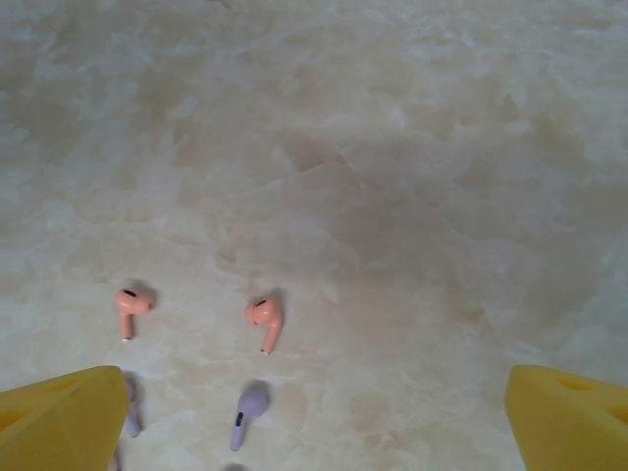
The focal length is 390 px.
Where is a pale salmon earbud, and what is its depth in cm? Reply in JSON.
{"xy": [265, 313], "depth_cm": 22.3}
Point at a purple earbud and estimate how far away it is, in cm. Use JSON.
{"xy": [253, 401], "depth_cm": 21.5}
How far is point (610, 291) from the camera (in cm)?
22.1
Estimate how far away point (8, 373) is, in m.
0.240
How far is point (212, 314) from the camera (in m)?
0.239
